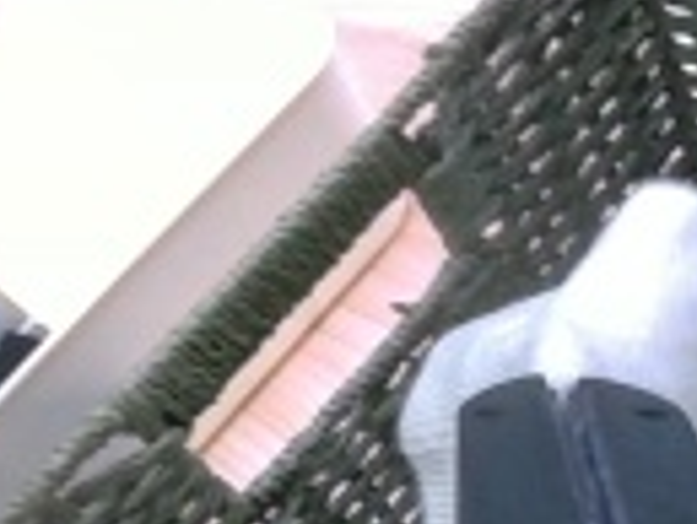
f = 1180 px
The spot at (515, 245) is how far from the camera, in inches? Somewhere near 12.1 inches.
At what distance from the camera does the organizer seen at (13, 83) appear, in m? About 0.592 metres.
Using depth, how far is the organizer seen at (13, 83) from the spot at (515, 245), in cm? About 35.9 centimetres, straight-line.
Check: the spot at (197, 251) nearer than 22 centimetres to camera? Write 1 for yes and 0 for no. 0
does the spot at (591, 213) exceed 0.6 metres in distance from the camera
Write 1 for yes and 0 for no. 0
